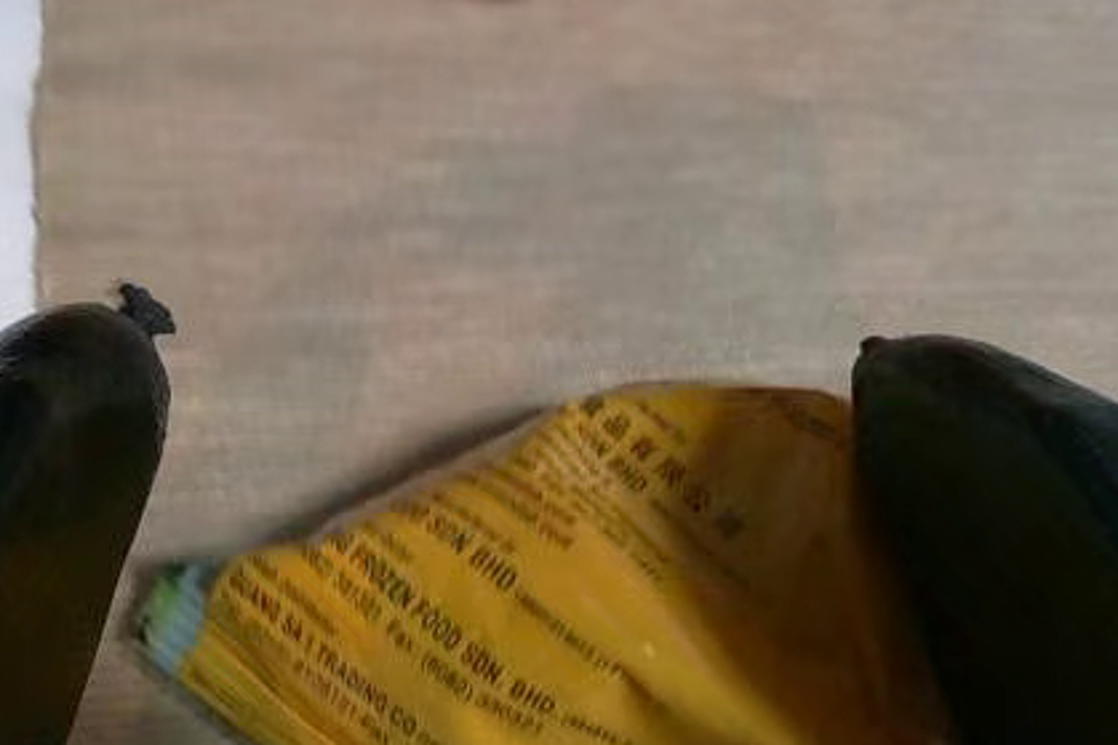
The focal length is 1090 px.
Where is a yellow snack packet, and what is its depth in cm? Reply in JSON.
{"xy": [623, 684], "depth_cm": 9.2}
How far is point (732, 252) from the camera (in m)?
0.20
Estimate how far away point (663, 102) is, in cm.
23.5
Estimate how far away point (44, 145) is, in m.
0.19
